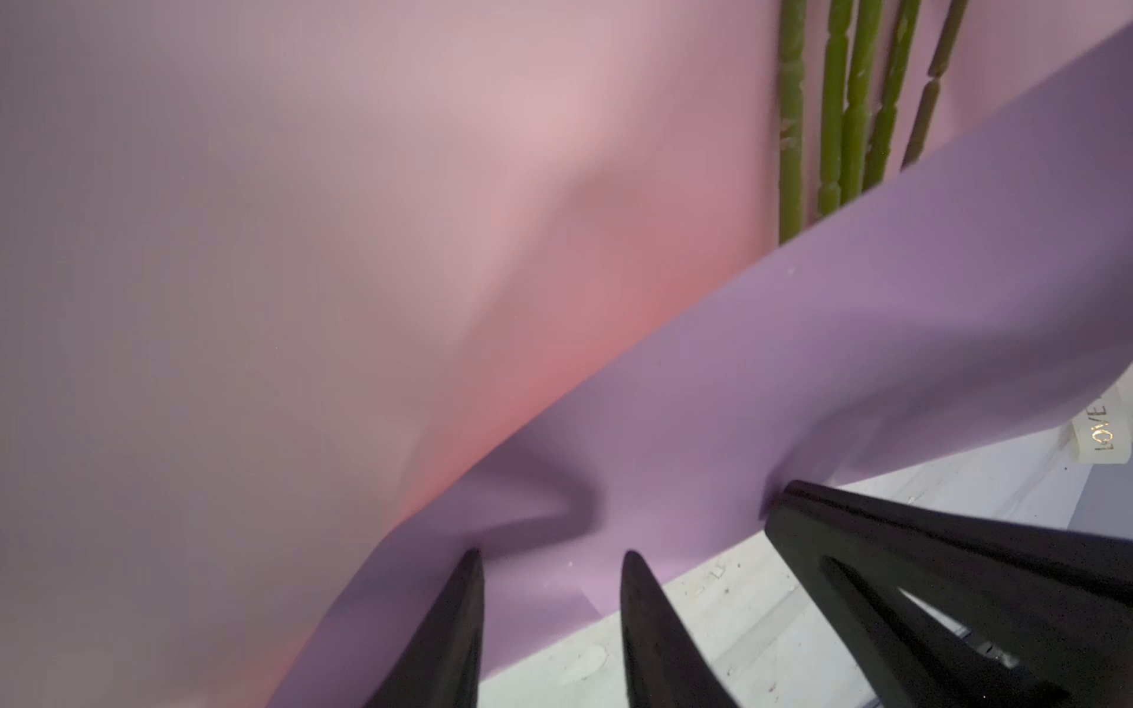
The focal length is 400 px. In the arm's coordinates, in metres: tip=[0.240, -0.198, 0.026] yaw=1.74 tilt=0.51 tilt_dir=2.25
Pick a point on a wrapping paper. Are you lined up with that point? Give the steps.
Wrapping paper: at (351, 219)
Where the gripper would land: (537, 552)
Offset right in the picture ~ -0.035 m
Offset up in the picture ~ 0.076 m
Picture right, in the arm's axes = (cos(yaw), sin(yaw)) = (cos(1.74), sin(1.74)) = (-0.168, 0.986)
Picture up, in the arm's axes = (-sin(yaw), cos(yaw)) = (-0.986, -0.168)
Move = offset right * picture right + offset up * picture up = -0.035 * (-0.168, 0.986) + 0.076 * (-0.986, -0.168) = (-0.069, -0.047) m
New position = tip + move = (0.240, -0.198) + (-0.069, -0.047) = (0.171, -0.245) m
Distance to move = sqrt((-0.069)**2 + (-0.047)**2) = 0.083 m
Lined up (within 0.02 m)? 0.083 >= 0.02, so no
